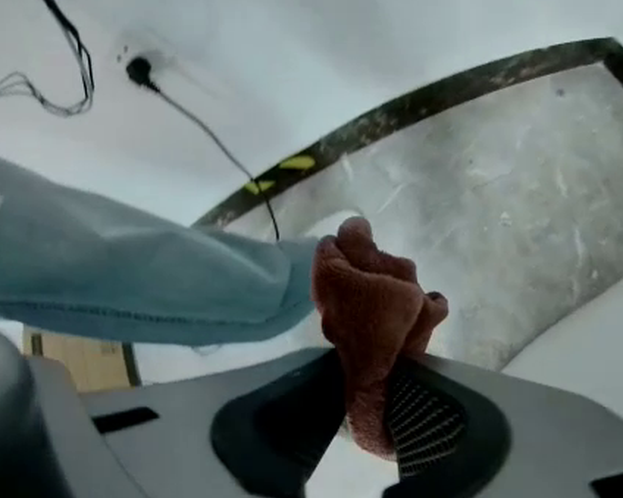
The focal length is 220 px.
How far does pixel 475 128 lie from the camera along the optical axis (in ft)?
1.114

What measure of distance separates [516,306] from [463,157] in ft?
1.004

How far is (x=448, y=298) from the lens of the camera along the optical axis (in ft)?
1.112

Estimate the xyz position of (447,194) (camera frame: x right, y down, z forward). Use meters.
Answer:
(0.256, -0.106, 0.362)

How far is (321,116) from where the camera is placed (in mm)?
380

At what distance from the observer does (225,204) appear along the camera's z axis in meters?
0.570

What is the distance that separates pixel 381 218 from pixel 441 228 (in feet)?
0.404

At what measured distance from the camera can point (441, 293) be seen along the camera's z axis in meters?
0.347

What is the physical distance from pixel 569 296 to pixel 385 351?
421mm

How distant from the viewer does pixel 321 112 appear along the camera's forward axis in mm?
371

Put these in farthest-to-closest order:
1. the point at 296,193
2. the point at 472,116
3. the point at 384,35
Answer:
the point at 296,193 > the point at 472,116 > the point at 384,35

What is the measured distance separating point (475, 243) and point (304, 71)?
415mm

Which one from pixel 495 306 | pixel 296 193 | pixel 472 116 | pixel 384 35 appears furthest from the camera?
pixel 296 193

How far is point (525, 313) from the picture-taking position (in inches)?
10.21

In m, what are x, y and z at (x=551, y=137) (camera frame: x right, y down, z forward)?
(0.468, -0.232, 0.247)

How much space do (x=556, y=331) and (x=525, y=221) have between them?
0.209 m

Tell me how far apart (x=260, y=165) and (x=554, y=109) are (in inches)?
26.32

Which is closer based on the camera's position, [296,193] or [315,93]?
[315,93]

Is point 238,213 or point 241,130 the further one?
point 238,213

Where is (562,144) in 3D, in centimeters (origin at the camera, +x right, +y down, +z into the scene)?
(48.4, -21.4, 23.4)

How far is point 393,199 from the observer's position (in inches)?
16.60

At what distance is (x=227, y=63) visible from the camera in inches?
10.73
